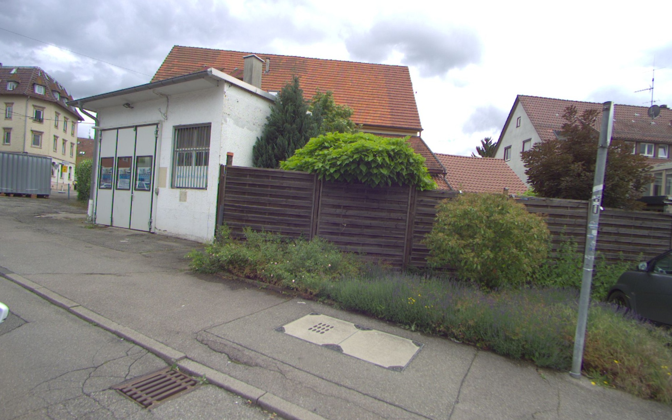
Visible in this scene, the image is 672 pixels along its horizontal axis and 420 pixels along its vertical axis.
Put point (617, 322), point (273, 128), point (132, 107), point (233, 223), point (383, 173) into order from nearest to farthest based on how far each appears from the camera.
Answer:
point (617, 322) < point (383, 173) < point (233, 223) < point (273, 128) < point (132, 107)

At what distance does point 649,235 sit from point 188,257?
9.73m

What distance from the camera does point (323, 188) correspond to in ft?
22.5

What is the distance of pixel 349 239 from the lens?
6888mm

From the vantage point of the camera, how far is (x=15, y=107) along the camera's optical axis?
4786 centimetres

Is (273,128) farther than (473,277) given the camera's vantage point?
Yes

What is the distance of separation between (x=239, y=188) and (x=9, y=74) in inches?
2519

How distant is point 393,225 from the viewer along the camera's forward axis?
6.90 metres

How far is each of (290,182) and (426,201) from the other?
2.67 m

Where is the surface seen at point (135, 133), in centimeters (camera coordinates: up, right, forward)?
(237, -650, 1149)

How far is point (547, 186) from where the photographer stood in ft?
25.8

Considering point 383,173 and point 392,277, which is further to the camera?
point 383,173

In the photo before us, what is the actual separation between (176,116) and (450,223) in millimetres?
8624

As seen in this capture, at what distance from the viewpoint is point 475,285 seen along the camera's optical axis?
5.72 metres

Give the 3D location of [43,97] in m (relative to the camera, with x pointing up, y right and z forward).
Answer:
(14.85, -40.20, 49.02)

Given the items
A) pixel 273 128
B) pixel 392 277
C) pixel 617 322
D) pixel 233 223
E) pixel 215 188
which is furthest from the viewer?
pixel 273 128

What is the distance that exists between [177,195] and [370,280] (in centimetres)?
706

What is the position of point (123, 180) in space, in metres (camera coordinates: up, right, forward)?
(0.95, -7.02, 11.71)

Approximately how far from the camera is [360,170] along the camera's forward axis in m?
6.44

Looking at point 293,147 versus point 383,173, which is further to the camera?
point 293,147

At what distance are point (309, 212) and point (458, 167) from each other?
16.7 m

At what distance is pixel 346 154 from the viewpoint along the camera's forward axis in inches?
252

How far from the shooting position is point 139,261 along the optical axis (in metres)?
7.02
